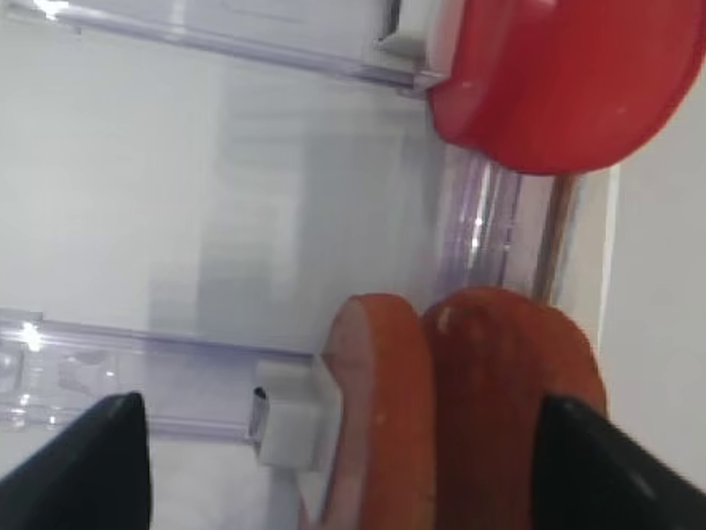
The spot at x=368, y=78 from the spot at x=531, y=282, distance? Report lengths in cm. 9.6 cm
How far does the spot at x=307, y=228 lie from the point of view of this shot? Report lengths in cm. 26.7 cm
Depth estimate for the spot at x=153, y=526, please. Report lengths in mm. 268 mm
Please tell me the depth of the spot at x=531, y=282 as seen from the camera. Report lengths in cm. 28.9 cm
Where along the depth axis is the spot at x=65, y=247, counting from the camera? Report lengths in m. 0.249 m
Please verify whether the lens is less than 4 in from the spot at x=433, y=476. no
